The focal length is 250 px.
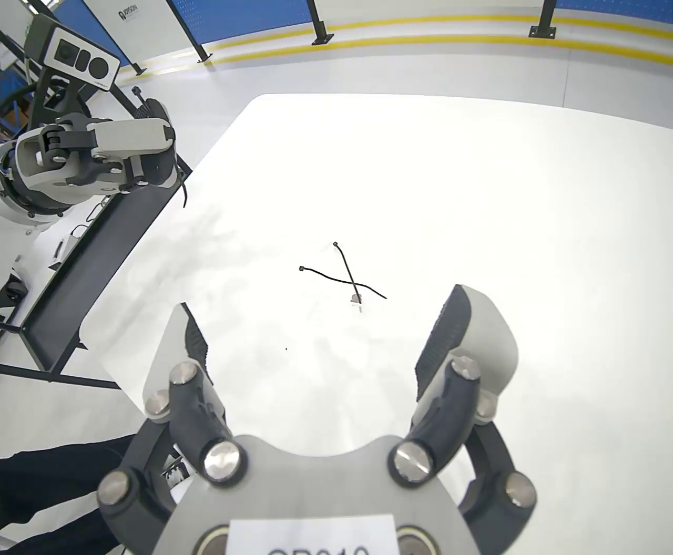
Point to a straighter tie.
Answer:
[350,274]

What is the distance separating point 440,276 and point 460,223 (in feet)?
0.240

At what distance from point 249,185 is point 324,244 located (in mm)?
189

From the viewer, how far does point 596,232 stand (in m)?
0.255

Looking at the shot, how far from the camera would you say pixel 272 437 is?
9.74 inches

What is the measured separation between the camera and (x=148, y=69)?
83.60 inches

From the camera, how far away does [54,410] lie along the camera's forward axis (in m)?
1.035

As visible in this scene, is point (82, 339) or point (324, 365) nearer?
point (324, 365)

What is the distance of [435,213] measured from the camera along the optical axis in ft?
1.037

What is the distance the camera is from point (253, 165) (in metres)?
0.451

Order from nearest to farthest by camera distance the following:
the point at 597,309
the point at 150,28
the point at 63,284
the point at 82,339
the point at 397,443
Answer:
the point at 397,443
the point at 597,309
the point at 82,339
the point at 63,284
the point at 150,28

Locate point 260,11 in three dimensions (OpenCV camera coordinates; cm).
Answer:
(-37.9, -142.2, 133.8)

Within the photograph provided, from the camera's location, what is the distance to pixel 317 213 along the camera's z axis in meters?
0.364

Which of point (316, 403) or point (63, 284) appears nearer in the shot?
point (316, 403)

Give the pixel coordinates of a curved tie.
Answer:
(323, 276)

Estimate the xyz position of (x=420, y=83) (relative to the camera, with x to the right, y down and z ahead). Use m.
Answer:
(0.479, -0.990, 1.326)

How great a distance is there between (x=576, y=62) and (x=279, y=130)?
170.1 cm

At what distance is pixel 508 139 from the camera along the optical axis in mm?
336

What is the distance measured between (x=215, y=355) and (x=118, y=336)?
0.533 feet
